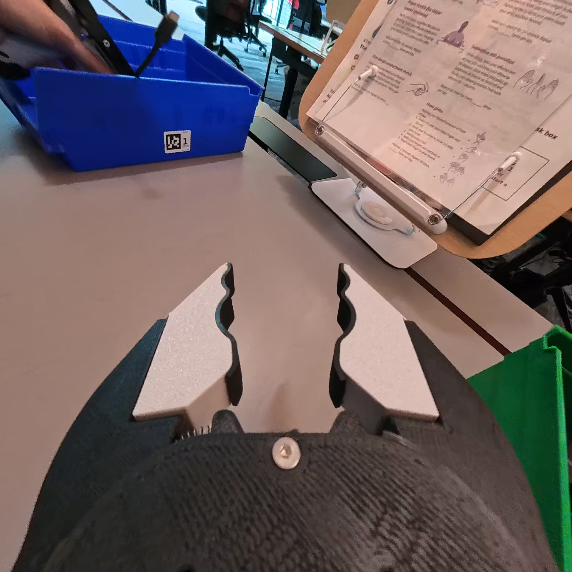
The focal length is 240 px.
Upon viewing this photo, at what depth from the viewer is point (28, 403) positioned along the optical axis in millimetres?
154

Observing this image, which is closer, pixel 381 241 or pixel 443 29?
pixel 443 29

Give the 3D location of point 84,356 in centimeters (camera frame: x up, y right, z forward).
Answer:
(-5.3, -15.0, 17.9)

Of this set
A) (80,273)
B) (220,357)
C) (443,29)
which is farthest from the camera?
(443,29)

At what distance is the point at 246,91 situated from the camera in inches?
13.98

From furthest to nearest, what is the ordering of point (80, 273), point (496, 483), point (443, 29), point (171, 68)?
point (171, 68) > point (443, 29) > point (80, 273) > point (496, 483)

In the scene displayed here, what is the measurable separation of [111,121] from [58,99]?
48 mm

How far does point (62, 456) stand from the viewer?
0.172 ft

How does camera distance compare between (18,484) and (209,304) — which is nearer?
(209,304)

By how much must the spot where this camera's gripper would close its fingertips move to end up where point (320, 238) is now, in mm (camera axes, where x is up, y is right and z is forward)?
(57, 51, 205)

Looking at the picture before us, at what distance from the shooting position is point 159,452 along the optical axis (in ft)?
0.163

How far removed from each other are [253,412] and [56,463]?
0.507ft

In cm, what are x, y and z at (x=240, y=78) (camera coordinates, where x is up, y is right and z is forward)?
(33.9, -7.5, 39.3)

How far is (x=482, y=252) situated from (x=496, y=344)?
15.8cm

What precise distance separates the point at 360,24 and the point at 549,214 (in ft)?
1.053

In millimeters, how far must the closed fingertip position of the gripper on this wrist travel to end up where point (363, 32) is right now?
360

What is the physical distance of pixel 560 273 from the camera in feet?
4.537

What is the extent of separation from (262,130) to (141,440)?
615 millimetres

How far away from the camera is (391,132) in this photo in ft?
0.957

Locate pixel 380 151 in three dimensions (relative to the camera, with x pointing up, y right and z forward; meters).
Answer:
(0.165, 0.116, 0.295)

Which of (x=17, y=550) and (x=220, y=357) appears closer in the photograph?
(x=220, y=357)

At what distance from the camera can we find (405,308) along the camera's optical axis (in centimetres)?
32.1

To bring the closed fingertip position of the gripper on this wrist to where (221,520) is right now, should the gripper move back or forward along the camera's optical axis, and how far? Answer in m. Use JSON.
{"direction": "back", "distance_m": 0.112}

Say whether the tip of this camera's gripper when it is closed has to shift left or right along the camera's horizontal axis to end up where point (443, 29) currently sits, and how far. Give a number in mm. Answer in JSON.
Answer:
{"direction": "right", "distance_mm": 174}

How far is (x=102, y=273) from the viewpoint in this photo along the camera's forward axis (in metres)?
0.222

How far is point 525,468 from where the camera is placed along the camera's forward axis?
14.0 cm

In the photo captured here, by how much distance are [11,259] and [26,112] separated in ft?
0.562
